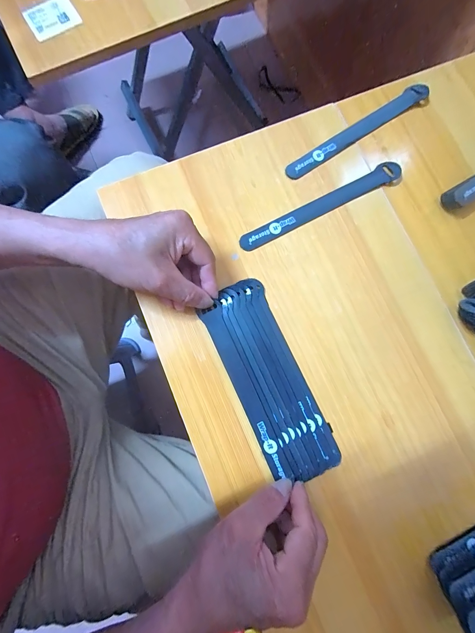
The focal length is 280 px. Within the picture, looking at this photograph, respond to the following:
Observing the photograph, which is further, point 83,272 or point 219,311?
point 83,272

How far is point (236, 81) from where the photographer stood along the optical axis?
0.888 meters

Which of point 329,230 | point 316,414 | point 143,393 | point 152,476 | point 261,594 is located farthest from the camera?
point 143,393

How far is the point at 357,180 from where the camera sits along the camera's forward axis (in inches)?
12.77

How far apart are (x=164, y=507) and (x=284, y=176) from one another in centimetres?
39.9

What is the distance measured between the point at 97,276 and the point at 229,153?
0.734 ft

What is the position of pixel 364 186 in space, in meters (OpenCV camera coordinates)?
(0.145, -0.150, 0.323)

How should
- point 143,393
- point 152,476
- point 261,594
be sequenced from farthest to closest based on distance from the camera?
point 143,393
point 152,476
point 261,594

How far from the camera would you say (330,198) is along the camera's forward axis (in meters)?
0.321

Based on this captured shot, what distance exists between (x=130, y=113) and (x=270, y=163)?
33.14 inches

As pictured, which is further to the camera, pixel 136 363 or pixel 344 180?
pixel 136 363

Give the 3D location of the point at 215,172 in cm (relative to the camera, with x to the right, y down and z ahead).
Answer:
(-2.5, -16.4, 32.2)

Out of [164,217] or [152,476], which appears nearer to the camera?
[164,217]

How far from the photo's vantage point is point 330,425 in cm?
28.0

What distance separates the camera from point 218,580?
0.202 m

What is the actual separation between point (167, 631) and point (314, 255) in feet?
1.116

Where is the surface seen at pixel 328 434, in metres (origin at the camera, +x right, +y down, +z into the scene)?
(0.090, 0.117, 0.278)

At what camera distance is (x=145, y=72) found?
31.85 inches

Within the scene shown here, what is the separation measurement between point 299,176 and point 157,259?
7.83 inches

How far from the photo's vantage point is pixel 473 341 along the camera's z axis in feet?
0.960

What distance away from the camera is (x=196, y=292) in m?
0.266

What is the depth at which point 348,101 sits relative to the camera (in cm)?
33.8

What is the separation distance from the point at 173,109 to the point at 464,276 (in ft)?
3.235
